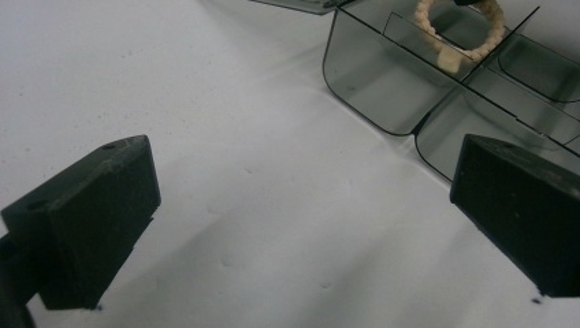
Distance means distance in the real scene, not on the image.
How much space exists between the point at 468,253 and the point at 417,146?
0.182ft

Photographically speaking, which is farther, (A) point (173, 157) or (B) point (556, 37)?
(B) point (556, 37)

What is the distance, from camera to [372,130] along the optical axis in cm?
15.5

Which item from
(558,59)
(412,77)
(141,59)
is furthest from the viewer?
(558,59)

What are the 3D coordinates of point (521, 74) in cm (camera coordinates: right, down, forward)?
(16.4, -6.4, 20.9)

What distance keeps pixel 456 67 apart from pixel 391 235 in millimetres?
127

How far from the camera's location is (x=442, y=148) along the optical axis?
156 mm

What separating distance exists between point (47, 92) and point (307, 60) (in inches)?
5.26

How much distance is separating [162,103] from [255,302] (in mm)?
101

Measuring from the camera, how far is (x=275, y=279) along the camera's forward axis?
0.348 ft

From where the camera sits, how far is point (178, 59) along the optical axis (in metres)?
0.163

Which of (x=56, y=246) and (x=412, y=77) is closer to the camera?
(x=56, y=246)

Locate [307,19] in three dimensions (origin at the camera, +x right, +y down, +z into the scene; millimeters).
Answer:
(12, -101, 206)

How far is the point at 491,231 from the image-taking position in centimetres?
7.3

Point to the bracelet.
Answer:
(449, 41)

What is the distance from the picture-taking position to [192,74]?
0.158 metres

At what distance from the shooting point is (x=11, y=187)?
4.31 inches

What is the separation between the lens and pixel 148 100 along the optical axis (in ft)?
0.469
